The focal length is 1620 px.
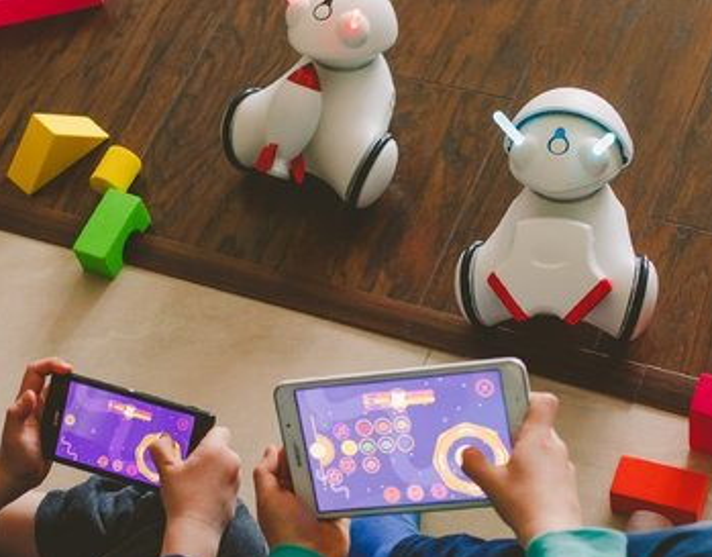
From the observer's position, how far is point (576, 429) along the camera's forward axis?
147 centimetres

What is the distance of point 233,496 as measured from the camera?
1.26 metres

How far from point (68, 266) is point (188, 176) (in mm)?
155

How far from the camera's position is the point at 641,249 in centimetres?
156

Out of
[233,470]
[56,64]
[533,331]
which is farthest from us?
[56,64]

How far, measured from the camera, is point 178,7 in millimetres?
1831

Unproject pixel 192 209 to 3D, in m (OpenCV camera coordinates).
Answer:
(-0.17, -0.07, 1.69)

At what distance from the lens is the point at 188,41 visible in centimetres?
180

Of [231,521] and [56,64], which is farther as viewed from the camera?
[56,64]

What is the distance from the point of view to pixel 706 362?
1.49 meters

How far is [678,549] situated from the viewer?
106 centimetres

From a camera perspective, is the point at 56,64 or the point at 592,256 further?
the point at 56,64

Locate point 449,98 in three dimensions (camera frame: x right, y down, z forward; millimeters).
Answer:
(98, -187, 1698)

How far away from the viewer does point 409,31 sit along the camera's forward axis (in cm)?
175

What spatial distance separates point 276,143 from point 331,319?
179 mm

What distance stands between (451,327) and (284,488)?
1.24 feet

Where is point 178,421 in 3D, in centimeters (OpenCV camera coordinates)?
(-14, 11, 130)

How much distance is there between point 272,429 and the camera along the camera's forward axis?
4.94 feet

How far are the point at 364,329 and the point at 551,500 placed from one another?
1.69ft

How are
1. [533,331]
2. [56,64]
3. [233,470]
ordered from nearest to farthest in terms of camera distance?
1. [233,470]
2. [533,331]
3. [56,64]

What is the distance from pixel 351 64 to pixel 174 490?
513 mm

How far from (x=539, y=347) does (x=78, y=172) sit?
1.77 ft

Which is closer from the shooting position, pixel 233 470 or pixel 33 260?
pixel 233 470
